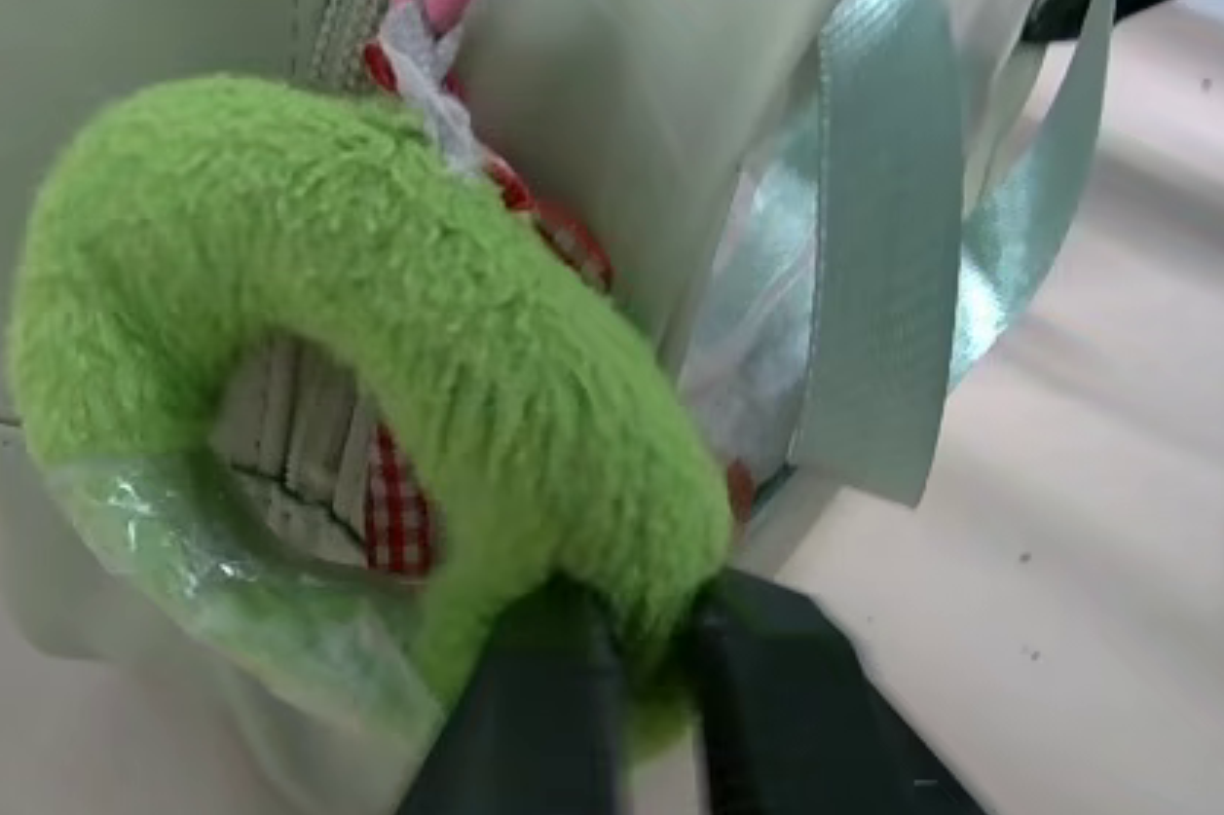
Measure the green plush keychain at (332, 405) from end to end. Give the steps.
Physical size ≈ 6.8 cm
Edges: (63, 158), (665, 711)
Size in pixels = √((665 − 63)² + (711 − 158)²) = 817 px
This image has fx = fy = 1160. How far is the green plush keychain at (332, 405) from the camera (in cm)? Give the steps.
Depth = focal length × physical size ÷ size in pixels = 1160 × 6.8 ÷ 817 = 9.7 cm
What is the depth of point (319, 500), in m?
0.11
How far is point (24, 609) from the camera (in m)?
0.17
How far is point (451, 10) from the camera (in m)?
0.10
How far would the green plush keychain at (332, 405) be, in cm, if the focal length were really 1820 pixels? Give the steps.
Depth = focal length × physical size ÷ size in pixels = 1820 × 6.8 ÷ 817 = 15.1 cm
